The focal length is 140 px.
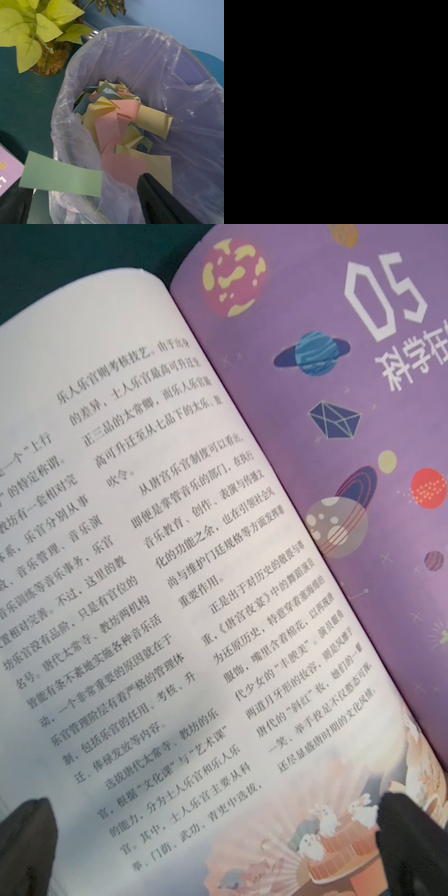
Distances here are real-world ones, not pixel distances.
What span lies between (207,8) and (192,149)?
0.300 metres

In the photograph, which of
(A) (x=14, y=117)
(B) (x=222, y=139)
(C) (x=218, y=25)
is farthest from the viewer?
(C) (x=218, y=25)

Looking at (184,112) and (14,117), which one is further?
(14,117)

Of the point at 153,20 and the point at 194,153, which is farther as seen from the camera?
the point at 153,20

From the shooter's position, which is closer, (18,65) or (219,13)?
(18,65)

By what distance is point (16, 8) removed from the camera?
0.170m

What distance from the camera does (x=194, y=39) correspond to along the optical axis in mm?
423

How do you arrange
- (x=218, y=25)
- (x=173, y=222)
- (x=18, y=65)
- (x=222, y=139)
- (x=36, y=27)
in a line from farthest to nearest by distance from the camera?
(x=218, y=25) > (x=222, y=139) > (x=36, y=27) > (x=18, y=65) > (x=173, y=222)

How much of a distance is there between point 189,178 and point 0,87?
46.0cm

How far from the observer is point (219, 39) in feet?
1.353

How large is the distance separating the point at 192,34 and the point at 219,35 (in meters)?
0.058

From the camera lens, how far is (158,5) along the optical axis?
365 mm

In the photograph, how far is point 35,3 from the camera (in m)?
0.167

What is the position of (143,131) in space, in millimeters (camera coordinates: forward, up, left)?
(354, -43, -69)

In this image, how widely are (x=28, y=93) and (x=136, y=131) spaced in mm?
310

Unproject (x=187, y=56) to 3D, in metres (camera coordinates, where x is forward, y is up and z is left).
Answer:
(0.245, 0.082, -0.113)

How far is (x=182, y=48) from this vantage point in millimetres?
238

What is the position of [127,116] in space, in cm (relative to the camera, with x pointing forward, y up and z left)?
(31.4, -0.8, -3.1)

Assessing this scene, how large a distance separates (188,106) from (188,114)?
1.5 cm

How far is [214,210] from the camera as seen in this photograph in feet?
0.624

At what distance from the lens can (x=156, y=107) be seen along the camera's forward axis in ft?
1.079

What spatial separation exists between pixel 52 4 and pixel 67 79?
0.140m

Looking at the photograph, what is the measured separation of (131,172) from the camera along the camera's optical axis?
0.901 ft
